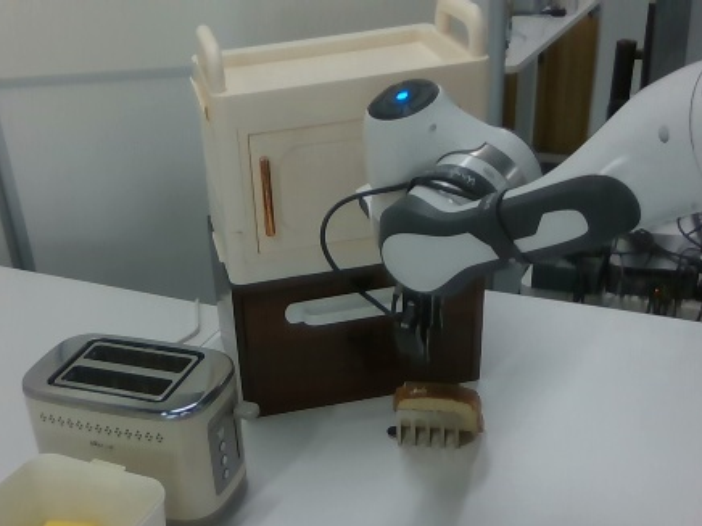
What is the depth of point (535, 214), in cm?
79.1
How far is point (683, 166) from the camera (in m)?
0.718
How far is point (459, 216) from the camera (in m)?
0.846
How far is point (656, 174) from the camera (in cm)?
73.2
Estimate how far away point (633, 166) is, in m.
0.737
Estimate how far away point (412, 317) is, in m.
1.103
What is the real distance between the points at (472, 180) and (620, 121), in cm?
16.5
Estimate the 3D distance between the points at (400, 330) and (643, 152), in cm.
41.0
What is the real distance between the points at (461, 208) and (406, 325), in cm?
26.2
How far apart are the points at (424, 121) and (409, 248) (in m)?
0.130
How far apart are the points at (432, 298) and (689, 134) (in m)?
0.440
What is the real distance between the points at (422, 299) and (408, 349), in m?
0.069
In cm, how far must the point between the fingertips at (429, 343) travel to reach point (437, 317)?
3.3
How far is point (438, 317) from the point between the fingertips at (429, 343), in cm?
3.4
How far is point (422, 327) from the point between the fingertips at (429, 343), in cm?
7.3
